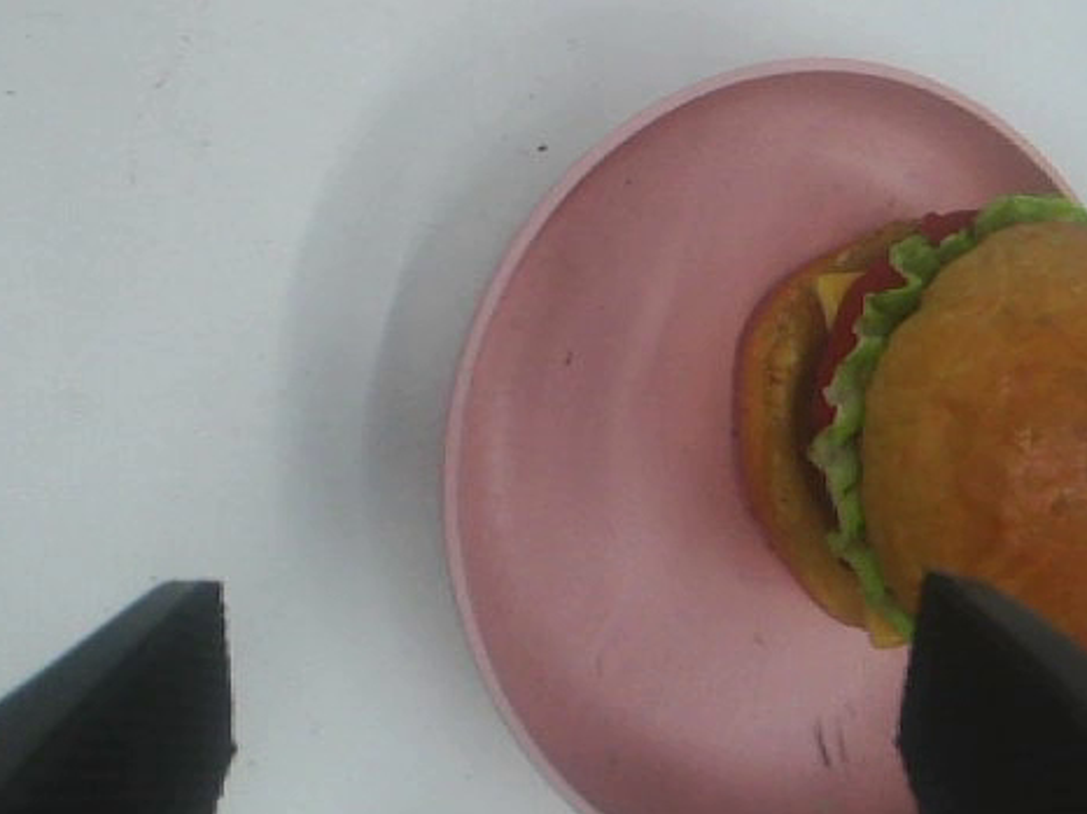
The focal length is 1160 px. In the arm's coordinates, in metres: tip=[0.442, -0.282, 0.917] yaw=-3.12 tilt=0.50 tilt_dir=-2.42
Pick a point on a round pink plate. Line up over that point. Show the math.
Round pink plate: pixel (612, 549)
Spot straight below the gripper: (281, 463)
Gap right in the picture ~ 0.080 m
Gap up in the picture ~ -0.026 m
Picture right, in the arm's axes = (cos(yaw), sin(yaw)) = (cos(-3.12), sin(-3.12)) = (-1.000, -0.022)
Picture up, in the arm's axes = (-sin(yaw), cos(yaw)) = (0.022, -1.000)
Move = gap right * picture right + gap up * picture up = 0.080 * (-1.000, -0.022) + (-0.026) * (0.022, -1.000) = (-0.081, 0.024) m
New position = tip + move = (0.442, -0.282) + (-0.081, 0.024) = (0.361, -0.258) m
Distance to move = sqrt((-0.081)**2 + 0.024**2) = 0.084 m
Lined up before moving (within 0.02 m)? 0.084 >= 0.02, so no
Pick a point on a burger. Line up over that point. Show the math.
Burger: pixel (1057, 444)
Spot straight below the gripper: (281, 463)
Gap right in the picture ~ 0.134 m
Gap up in the picture ~ 0.009 m
Picture right, in the arm's axes = (cos(yaw), sin(yaw)) = (cos(-3.12), sin(-3.12)) = (-1.000, -0.022)
Picture up, in the arm's axes = (-sin(yaw), cos(yaw)) = (0.022, -1.000)
Move = gap right * picture right + gap up * picture up = 0.134 * (-1.000, -0.022) + 0.009 * (0.022, -1.000) = (-0.134, -0.012) m
New position = tip + move = (0.442, -0.282) + (-0.134, -0.012) = (0.308, -0.294) m
Distance to move = sqrt((-0.134)**2 + (-0.012)**2) = 0.135 m
Lined up before moving (within 0.02 m)? 0.135 >= 0.02, so no
